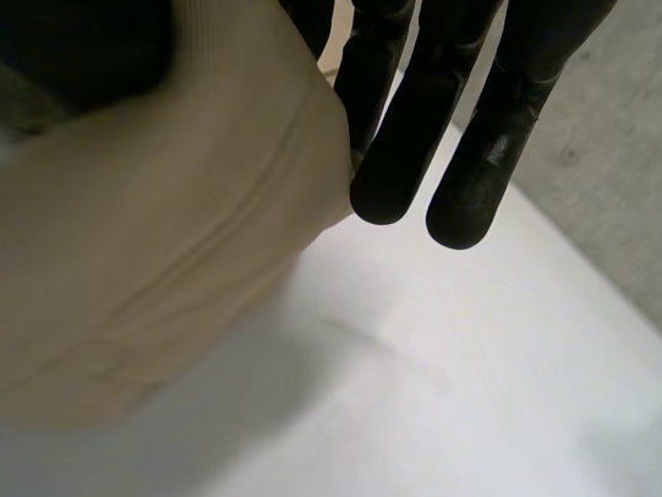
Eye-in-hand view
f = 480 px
Please report the distance between the lens and the surface at x=377, y=258. Measure in centimetres.
28.8cm

Compute the depth of the surface at x=627, y=291 in camera coordinates. Measure in centimetres.
62.1cm

Give an estimate of the distance between the surface at x=628, y=381 and the surface at x=377, y=258. Measure in centimetres.
28.1cm

Between the surface at x=628, y=381 and the surface at x=536, y=492, which is nearer the lens?
The surface at x=536, y=492

Which is nearest the camera out of the surface at x=260, y=305 and the surface at x=635, y=85?
The surface at x=260, y=305

